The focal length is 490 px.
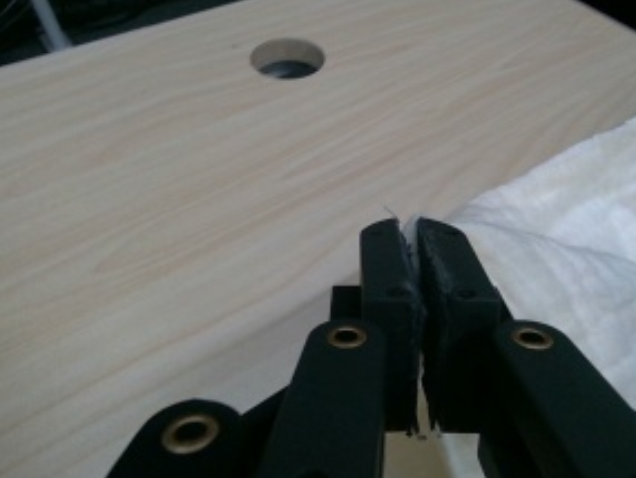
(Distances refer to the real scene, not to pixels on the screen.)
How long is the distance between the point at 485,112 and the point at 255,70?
15.2cm

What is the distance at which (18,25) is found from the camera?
150.0 cm

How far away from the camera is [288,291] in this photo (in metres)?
0.220

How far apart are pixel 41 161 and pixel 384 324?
0.252 metres

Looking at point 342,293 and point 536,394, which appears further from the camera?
point 342,293

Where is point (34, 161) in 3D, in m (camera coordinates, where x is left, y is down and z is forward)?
(0.148, -0.041, 0.269)

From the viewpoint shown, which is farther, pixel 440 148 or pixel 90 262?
pixel 440 148

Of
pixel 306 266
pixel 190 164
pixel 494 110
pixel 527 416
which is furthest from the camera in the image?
pixel 494 110

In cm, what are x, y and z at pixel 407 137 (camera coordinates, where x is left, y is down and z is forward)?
(-5.3, -6.0, 28.2)

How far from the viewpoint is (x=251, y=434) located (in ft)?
0.203

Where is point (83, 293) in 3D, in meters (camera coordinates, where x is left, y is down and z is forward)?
(0.101, 0.024, 0.221)

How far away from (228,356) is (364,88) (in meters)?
0.193

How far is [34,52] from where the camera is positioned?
1470 mm

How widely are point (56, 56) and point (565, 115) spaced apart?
0.331 meters

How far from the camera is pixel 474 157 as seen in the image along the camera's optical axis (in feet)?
0.891

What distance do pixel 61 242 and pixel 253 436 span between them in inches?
8.20

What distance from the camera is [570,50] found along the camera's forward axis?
1.116ft

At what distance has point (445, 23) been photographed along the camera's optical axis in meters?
0.362

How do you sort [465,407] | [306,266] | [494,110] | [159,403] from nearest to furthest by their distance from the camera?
[465,407]
[159,403]
[306,266]
[494,110]

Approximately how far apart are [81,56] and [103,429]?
0.809 feet

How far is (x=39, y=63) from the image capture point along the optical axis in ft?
1.059

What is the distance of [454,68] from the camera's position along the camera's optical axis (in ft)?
1.067
